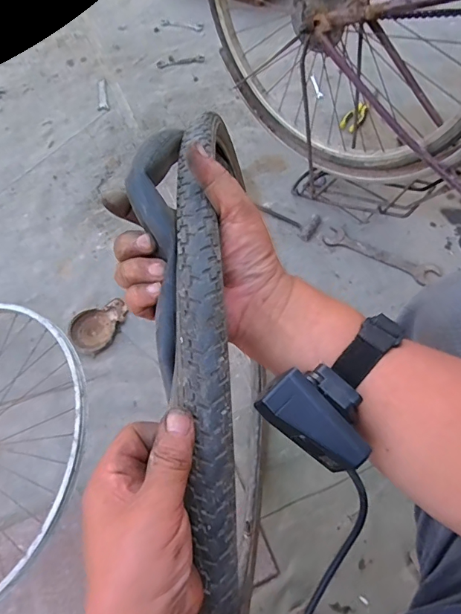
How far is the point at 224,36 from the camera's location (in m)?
0.979

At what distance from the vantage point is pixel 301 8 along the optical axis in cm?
74.7

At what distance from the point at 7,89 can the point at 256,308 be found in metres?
1.436

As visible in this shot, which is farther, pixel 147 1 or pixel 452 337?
pixel 147 1

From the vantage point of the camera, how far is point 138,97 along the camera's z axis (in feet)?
4.306

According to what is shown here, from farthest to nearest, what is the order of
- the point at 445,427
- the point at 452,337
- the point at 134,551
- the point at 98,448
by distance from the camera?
the point at 98,448, the point at 452,337, the point at 445,427, the point at 134,551

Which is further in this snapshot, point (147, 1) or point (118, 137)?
point (147, 1)

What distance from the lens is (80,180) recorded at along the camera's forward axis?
3.818ft

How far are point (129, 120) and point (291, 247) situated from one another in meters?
0.631

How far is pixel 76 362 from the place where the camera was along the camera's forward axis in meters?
0.825

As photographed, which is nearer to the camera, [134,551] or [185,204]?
[134,551]

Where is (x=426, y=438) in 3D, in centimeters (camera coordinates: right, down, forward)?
(11.6, 7.8, 25.8)

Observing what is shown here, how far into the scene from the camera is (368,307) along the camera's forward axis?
3.268 feet

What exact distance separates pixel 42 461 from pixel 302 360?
2.311ft

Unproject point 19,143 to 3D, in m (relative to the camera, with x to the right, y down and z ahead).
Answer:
(-0.606, -0.469, 1.254)

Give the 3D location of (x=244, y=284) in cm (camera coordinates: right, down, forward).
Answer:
(1.0, -1.6, 30.9)

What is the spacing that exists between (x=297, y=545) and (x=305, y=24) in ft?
2.954

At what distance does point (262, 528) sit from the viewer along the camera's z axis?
0.786 metres

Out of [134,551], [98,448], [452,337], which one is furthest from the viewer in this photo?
[98,448]

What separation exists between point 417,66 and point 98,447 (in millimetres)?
923

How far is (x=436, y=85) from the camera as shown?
76.7 cm

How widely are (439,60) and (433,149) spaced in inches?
6.21

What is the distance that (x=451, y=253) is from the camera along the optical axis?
1.044 m
